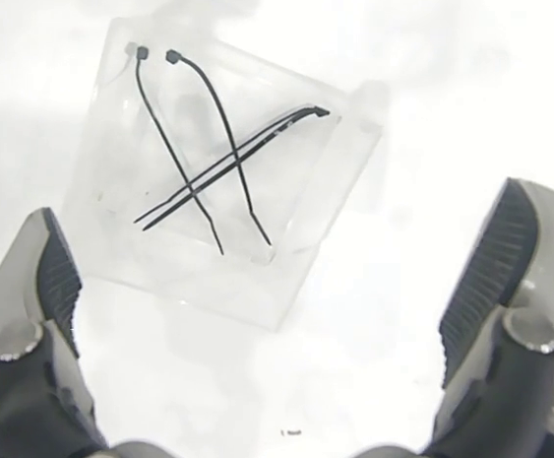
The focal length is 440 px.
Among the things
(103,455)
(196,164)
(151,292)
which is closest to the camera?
(103,455)

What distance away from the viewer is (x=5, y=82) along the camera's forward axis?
16.7cm

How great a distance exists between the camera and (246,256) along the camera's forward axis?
0.21m

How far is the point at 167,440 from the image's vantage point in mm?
271

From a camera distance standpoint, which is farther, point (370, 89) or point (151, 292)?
point (151, 292)

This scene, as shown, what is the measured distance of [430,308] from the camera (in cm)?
23.5

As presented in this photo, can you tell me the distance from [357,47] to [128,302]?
162 millimetres

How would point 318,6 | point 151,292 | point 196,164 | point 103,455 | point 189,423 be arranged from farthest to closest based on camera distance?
point 189,423 > point 151,292 > point 196,164 > point 318,6 > point 103,455

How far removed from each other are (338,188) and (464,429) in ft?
0.45

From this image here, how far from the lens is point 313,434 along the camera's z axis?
0.904 ft

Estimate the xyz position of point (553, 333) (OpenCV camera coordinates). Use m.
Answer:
(0.047, 0.017, 0.079)

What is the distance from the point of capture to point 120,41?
0.536 feet

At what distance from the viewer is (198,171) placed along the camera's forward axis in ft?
0.63

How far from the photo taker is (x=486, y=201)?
0.21 meters

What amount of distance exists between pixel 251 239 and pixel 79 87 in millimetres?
100

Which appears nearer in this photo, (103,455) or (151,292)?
(103,455)

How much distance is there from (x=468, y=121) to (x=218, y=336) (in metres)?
0.16

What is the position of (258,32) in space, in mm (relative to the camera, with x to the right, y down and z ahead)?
(-8, -78, 165)

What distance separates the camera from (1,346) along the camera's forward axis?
0.271 feet

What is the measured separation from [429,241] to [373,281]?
0.03m

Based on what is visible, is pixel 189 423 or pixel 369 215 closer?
pixel 369 215

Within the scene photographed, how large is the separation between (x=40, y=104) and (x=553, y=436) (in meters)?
0.19

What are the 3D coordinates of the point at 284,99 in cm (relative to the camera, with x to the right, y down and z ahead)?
(0.3, -5.5, 17.9)
